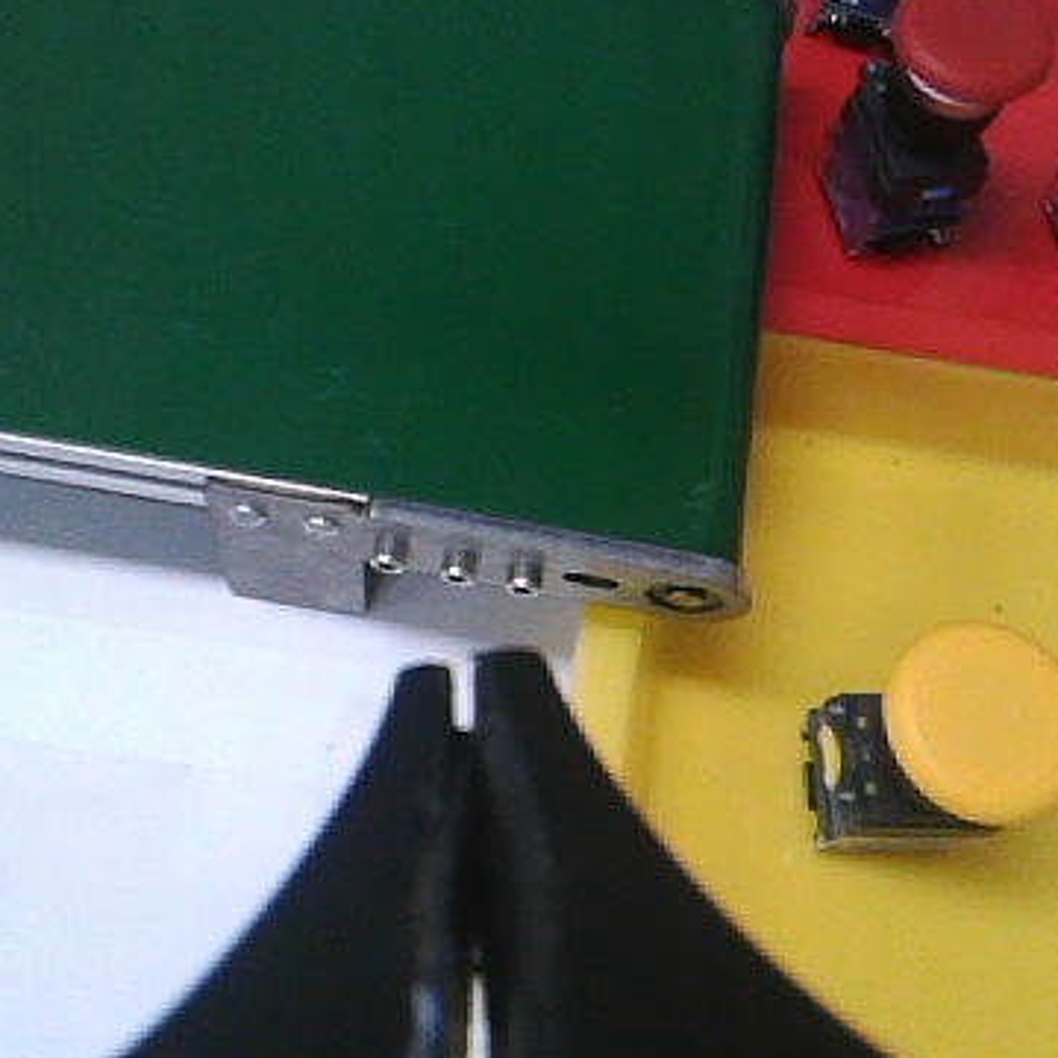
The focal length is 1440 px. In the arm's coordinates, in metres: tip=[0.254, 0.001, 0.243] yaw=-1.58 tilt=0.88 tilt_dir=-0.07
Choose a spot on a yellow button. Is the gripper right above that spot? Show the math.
Yellow button: pixel (985, 721)
Where the gripper would land: (420, 1052)
Gap right in the image ≈ 0.103 m
Gap up in the image ≈ 0.048 m
Image right, in the arm's axes = (cos(yaw), sin(yaw)) = (cos(-1.58), sin(-1.58)) = (-0.009, -1.000)
Image up, in the arm's axes = (-sin(yaw), cos(yaw)) = (1.000, -0.009)
Move = gap right · image right + gap up · image up = 0.103 · (-0.009, -1.000) + 0.048 · (1.000, -0.009) = (0.047, -0.103) m
Target = tip + move = (0.254, 0.001) + (0.047, -0.103) = (0.301, -0.102) m
Distance to move = √(0.047² + (-0.103)²) = 0.113 m
Lined up (within 0.02 m)? 0.113 ≥ 0.02, so no
